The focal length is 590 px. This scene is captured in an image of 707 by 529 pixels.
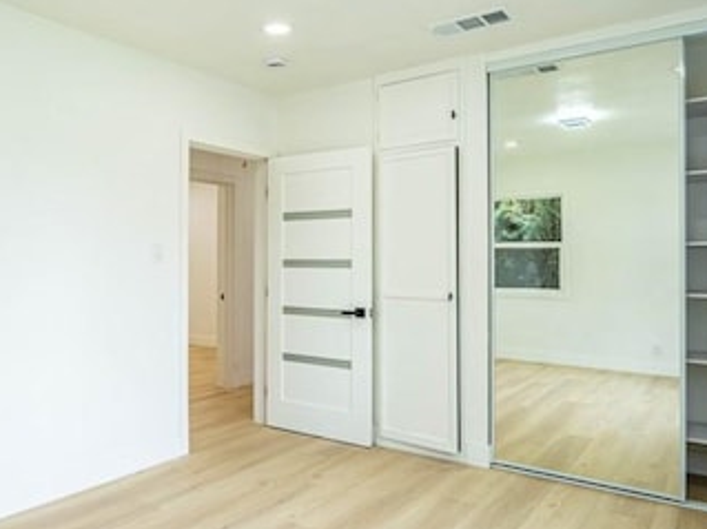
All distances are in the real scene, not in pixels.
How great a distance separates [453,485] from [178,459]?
1.81m

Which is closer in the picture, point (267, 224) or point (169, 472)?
point (169, 472)

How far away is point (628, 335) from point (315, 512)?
2.37 meters

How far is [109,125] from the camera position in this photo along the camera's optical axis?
3536mm

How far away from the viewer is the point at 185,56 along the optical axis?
3871mm

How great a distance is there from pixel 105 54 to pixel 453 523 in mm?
3368

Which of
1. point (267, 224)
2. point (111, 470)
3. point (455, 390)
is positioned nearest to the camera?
point (111, 470)

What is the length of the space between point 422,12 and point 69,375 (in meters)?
2.89

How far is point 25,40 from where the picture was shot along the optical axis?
10.0ft

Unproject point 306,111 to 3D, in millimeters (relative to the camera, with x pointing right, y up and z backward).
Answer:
(-415, 1255, -4831)

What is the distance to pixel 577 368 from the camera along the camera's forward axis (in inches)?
177

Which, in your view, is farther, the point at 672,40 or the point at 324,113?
the point at 324,113

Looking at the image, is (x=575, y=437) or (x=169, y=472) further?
(x=575, y=437)

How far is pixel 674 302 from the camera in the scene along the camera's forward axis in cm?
380

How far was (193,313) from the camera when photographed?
9.24 m

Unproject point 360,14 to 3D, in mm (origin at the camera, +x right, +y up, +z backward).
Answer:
(12, 1403, -3334)

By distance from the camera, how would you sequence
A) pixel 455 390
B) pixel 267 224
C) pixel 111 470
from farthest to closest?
pixel 267 224 > pixel 455 390 > pixel 111 470

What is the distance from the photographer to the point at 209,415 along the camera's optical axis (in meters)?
5.20

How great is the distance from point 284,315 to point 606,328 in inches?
91.3

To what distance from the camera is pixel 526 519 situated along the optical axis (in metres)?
3.30

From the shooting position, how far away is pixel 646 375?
407cm

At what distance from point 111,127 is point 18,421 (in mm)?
1825

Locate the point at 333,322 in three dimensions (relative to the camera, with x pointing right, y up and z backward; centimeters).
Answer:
(-19, -44, -459)
